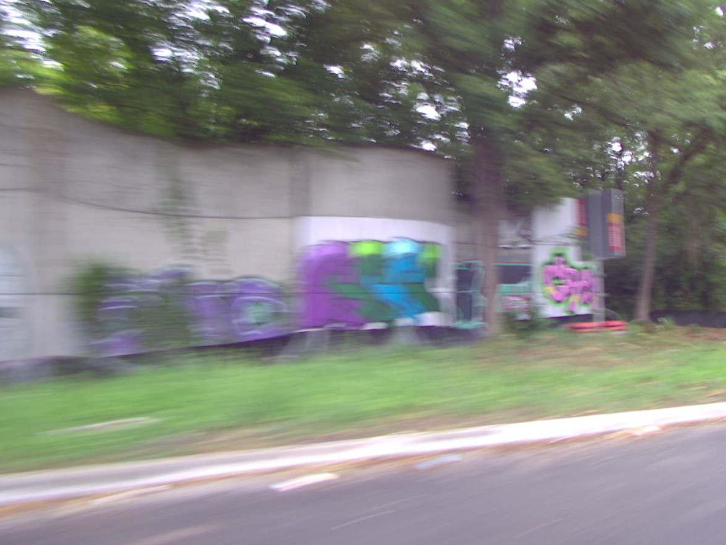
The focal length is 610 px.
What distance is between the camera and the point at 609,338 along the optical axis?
42.4ft

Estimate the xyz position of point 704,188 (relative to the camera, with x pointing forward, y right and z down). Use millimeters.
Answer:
(18256, 10705, -2536)

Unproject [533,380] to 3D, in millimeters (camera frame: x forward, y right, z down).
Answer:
(7699, 2212, 1341)

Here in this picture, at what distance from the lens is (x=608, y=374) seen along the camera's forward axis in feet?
27.6

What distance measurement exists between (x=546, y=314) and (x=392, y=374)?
1315 centimetres

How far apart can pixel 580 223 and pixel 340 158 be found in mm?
6547

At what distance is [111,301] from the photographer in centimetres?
1153

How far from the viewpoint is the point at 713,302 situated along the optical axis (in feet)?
66.6

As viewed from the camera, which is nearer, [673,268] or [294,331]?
[294,331]

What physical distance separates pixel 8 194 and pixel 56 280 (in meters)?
1.42

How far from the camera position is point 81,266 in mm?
10857

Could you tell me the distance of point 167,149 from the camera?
1243cm

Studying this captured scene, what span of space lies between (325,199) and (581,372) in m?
6.11

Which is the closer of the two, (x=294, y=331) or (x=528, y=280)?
(x=294, y=331)

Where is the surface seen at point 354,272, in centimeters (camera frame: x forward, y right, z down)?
(1246, -16, -1)

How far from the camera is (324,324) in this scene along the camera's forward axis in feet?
40.9

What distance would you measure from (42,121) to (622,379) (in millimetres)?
9209

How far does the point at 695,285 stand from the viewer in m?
21.6

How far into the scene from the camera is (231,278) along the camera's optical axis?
42.0ft

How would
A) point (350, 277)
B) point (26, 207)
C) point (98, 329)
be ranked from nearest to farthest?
1. point (26, 207)
2. point (98, 329)
3. point (350, 277)

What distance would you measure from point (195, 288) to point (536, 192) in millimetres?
11357

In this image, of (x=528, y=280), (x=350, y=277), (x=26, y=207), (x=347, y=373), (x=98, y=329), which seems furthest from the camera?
(x=528, y=280)

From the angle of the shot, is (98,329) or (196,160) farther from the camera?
(196,160)
